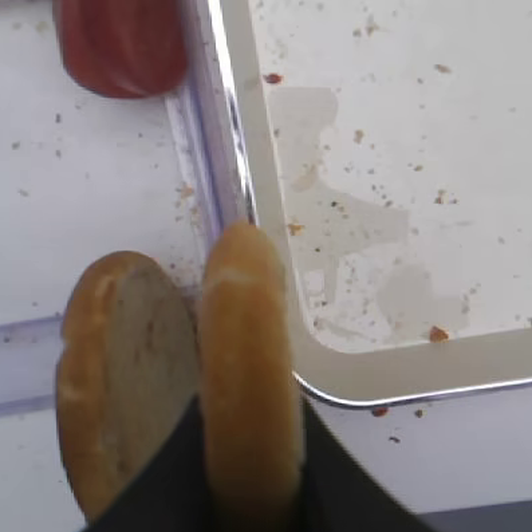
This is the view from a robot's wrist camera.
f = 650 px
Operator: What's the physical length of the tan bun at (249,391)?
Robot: 4.7 cm.
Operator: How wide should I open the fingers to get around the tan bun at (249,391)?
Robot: 1.2 cm.
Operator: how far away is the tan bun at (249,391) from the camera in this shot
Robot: 8.5 cm.
